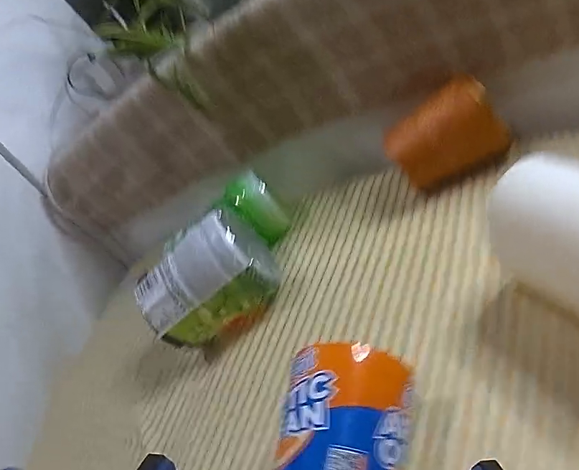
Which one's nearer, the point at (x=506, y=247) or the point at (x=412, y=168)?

point at (x=506, y=247)

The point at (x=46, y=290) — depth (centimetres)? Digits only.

56.9

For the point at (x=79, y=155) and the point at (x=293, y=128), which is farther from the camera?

point at (x=79, y=155)

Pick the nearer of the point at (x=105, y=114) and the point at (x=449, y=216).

point at (x=449, y=216)

